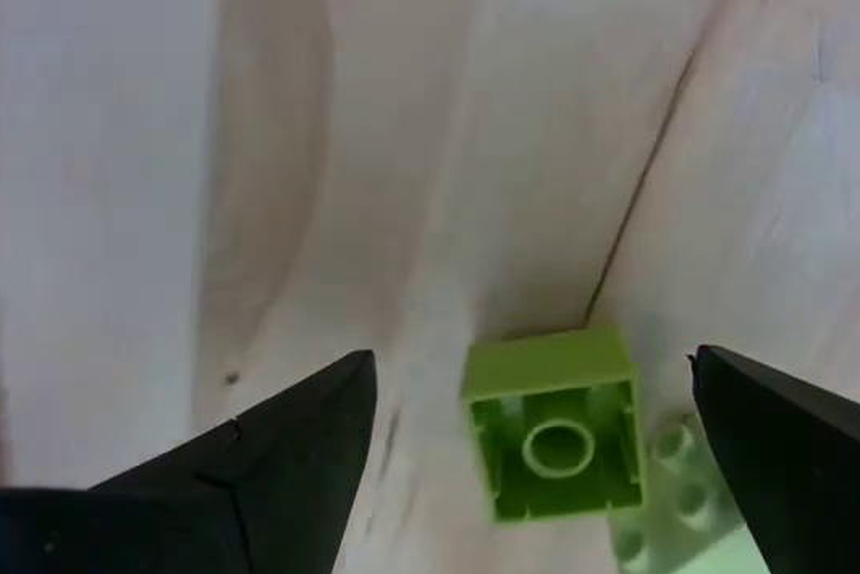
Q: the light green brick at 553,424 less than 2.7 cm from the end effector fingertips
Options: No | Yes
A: Yes
